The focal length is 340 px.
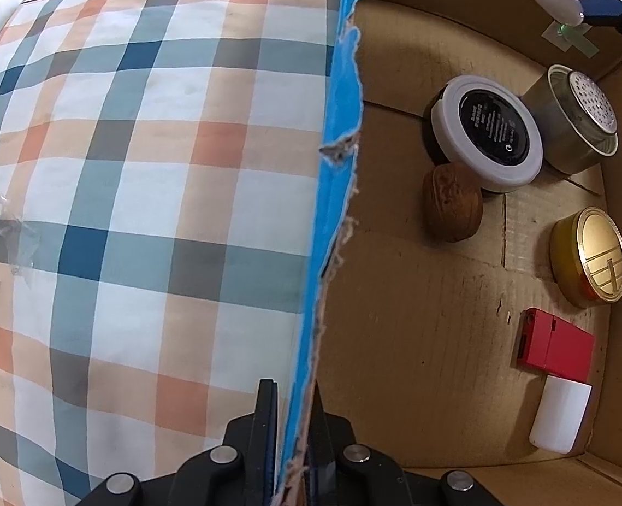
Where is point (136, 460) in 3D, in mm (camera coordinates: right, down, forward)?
(-99, 116, 144)

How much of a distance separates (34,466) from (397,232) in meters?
0.282

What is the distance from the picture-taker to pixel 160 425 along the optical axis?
0.494 feet

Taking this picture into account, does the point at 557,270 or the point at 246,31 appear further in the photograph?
the point at 246,31

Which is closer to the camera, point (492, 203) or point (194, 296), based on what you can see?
point (194, 296)

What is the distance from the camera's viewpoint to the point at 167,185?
0.570ft

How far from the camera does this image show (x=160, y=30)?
0.633 ft

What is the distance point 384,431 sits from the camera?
15.3 centimetres

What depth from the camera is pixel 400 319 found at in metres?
0.164

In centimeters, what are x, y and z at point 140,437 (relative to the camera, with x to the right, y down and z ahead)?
(-9.5, 10.1, 14.8)

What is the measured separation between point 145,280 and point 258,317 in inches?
2.55

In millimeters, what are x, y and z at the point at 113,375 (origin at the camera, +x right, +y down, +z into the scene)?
(-109, 65, 152)

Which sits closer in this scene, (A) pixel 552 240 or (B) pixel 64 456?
(B) pixel 64 456

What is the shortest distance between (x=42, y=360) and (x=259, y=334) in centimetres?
14.0

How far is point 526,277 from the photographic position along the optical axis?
0.176 metres

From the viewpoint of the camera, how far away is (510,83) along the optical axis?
0.667ft

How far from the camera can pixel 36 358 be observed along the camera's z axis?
0.484ft

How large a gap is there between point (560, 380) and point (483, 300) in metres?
0.071

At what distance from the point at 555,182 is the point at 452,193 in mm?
119

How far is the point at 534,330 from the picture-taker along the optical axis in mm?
159
